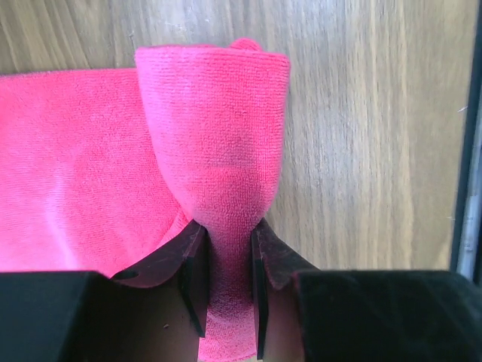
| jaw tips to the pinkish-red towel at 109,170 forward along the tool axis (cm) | 2.3 |
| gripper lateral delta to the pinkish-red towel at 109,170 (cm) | left: 6.5 |
